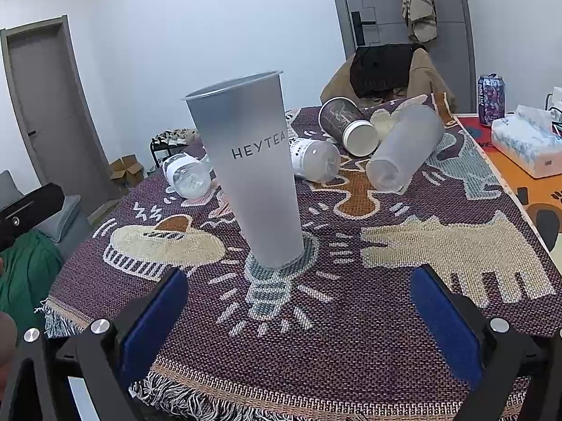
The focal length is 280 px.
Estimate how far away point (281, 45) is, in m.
1.786
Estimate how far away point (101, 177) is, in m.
2.478
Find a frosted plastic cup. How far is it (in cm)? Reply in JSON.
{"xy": [417, 134], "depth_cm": 38.4}
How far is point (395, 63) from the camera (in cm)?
100.1
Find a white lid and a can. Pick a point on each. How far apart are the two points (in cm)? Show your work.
White lid: pixel (361, 140), depth ≈ 47.3 cm
Can: pixel (491, 86), depth ≈ 47.2 cm
Offset across the image ≈ 33.2 cm
Depth offset = 47.3 − 47.2 = 0.1 cm
Total distance = √(offset across the image² + depth offset²) = √(33.2² + 0.1²) = 33.2 cm
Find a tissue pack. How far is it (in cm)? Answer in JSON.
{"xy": [524, 135], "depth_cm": 33.7}
